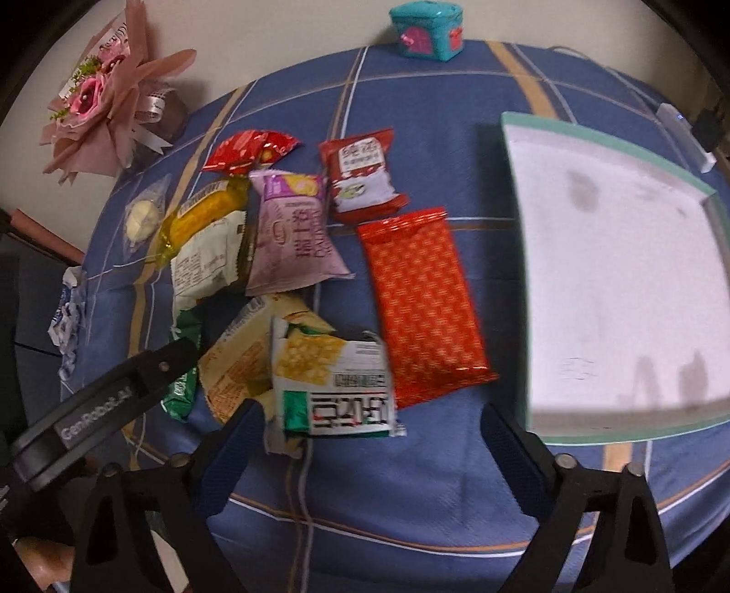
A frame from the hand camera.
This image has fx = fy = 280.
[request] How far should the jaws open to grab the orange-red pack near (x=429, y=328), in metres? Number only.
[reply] 0.052
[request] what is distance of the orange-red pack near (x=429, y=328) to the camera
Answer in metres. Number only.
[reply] 0.150
